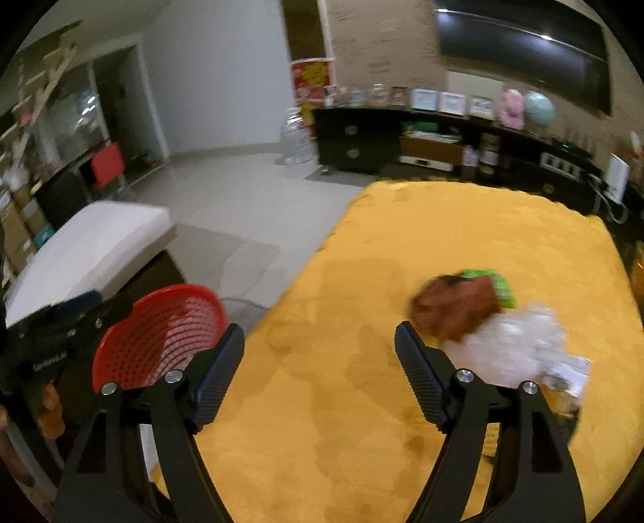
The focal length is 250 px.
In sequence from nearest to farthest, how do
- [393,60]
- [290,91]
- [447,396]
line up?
1. [447,396]
2. [393,60]
3. [290,91]

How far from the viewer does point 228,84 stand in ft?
5.842

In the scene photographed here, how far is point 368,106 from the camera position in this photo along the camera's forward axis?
1135 millimetres

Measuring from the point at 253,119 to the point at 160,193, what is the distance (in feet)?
3.665

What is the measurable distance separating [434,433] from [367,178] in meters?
1.428

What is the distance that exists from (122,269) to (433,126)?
143.7 centimetres

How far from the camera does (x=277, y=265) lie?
36.79 inches

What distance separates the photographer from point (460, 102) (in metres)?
0.895

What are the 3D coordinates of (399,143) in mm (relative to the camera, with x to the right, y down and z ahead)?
(430, -660, 1185)

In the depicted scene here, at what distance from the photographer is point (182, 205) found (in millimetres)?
1561

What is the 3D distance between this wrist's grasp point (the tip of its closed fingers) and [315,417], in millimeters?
104

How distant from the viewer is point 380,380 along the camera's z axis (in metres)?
0.199

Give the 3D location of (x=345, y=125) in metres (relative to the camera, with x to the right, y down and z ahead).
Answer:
(0.138, -0.772, 1.215)

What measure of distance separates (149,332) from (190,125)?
118.14 inches

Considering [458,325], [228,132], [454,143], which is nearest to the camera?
[458,325]

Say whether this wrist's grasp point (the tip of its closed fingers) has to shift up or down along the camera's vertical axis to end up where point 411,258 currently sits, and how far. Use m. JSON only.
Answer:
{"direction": "up", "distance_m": 0.046}

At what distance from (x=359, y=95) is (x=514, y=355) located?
1.475 meters

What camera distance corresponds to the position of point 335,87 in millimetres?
1182

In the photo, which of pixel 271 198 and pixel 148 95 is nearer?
pixel 271 198

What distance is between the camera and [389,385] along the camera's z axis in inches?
7.63

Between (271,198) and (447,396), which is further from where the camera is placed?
(271,198)

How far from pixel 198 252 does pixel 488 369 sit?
3.866 feet

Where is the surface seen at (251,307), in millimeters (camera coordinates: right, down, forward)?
(-142, 89, 497)

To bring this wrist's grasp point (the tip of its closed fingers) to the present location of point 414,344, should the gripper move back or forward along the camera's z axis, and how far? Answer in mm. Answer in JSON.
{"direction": "back", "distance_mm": 37}

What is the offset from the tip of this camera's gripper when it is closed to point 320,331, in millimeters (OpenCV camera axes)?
(-1, 31, 116)

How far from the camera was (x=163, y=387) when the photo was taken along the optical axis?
62 mm

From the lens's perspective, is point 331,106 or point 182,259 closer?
point 182,259
